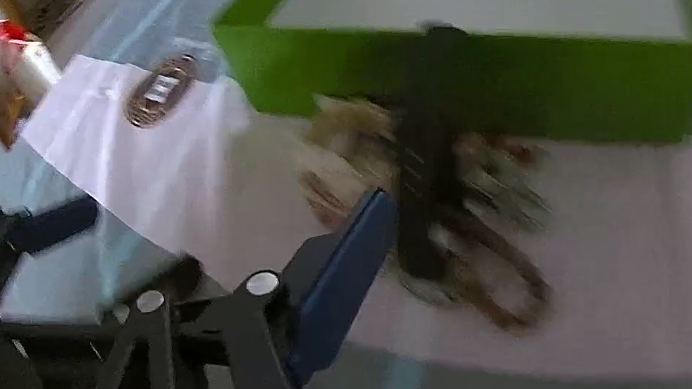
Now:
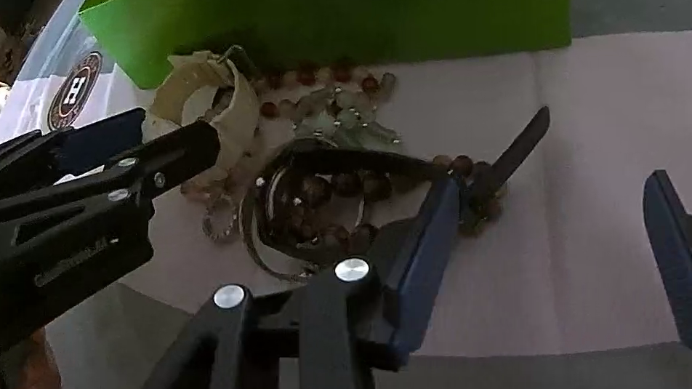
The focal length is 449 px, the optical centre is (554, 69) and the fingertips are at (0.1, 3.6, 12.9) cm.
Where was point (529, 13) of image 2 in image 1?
[664, 118]
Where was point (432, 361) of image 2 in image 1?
[570, 378]
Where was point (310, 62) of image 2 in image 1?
[458, 124]
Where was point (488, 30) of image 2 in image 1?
[628, 126]
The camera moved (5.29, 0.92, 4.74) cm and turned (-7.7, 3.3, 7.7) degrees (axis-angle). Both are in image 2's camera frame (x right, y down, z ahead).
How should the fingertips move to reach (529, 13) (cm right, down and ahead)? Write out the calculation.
Same point in image 1: (664, 118)
Lens distortion: small
Corrected for the turn = (664, 118) rotated by (7.7, -3.3, -7.7) degrees = (638, 44)
Parallax in x = 638 − 529 = 109 px
Pixels from centre = 638 − 554 = 84 px
Depth = (focal length × move right − pixels from centre × move ahead) ÷ parallax = (449 × 5.29 − 84 × 4.74) ÷ 109 = (2375.21 − 398.16) ÷ 109 = 1977.05 ÷ 109 = 18.1 cm
Right of the camera = (x − centre x) × depth ÷ focal length = (529 − 554) × 18.1 ÷ 449 = -1.0 cm
Down from the camera = (y − centre y) × depth ÷ focal length = (13 − 69) × 18.1 ÷ 449 = -2.3 cm
From the fingertips = (right, down, depth) − fingertips = (-1.0, -2.3, 18.1) − (0.1, 3.6, 12.9) = (-1.1, -5.9, 5.2) cm
Between the fingers? no
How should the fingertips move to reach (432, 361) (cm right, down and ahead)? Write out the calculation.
Same point in image 1: (570, 378)
Lens distortion: too large to triangulate
Depth ≈ 12.0 cm
Right of the camera ≈ -4.0 cm
Down from the camera ≈ 9.5 cm
From the fingertips = (right, down, depth) − fingertips = (-4.0, 9.5, 12.0) − (0.1, 3.6, 12.9) = (-4.1, 5.9, -0.9) cm
Between the fingers? no
